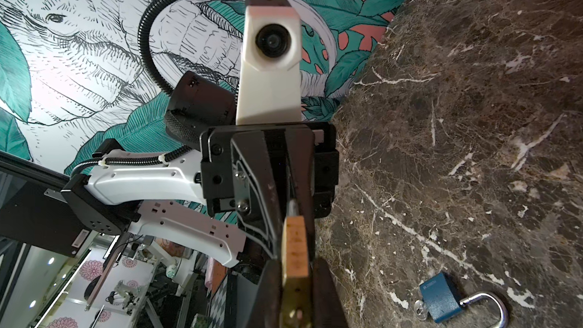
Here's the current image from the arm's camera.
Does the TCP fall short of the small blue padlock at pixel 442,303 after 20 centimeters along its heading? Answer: nope
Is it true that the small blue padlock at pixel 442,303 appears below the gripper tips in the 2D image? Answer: yep
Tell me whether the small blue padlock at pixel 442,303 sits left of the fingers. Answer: nope
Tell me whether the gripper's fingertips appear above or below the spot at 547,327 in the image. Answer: above
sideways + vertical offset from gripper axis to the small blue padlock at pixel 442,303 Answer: right: 16.4 centimeters, then down: 19.0 centimeters
